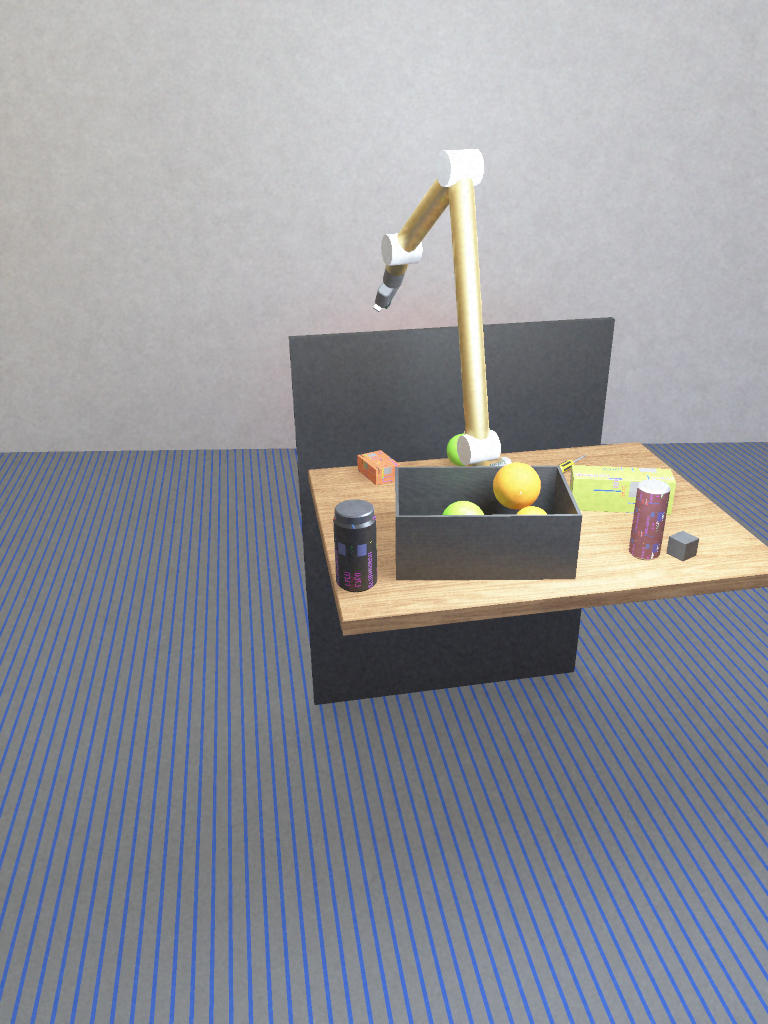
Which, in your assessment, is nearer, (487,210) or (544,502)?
(544,502)

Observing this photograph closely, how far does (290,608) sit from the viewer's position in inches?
109.71

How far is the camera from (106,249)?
3.643 meters

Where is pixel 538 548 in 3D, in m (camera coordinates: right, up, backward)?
(0.253, -0.060, -1.317)

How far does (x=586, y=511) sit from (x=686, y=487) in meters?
0.250

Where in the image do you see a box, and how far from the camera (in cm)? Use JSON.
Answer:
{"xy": [377, 467], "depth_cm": 167.6}

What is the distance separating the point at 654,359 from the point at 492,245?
96.9 centimetres

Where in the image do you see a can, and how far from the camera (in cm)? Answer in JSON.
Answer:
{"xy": [649, 519], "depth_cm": 135.5}

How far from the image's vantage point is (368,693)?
235.2 cm

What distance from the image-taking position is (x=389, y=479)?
1692mm

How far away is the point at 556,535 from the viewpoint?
1.305 metres

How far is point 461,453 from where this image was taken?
1.533 metres

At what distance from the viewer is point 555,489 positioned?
1.477 meters

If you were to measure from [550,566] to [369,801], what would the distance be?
3.216 ft

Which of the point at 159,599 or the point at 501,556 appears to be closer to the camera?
the point at 501,556

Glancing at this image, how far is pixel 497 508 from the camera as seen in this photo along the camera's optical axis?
150.1 centimetres

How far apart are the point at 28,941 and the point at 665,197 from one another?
139.84 inches

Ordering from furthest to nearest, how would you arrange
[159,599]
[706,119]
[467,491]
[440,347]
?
[706,119]
[159,599]
[440,347]
[467,491]

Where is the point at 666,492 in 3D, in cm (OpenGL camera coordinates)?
(46.9, 3.2, -133.6)
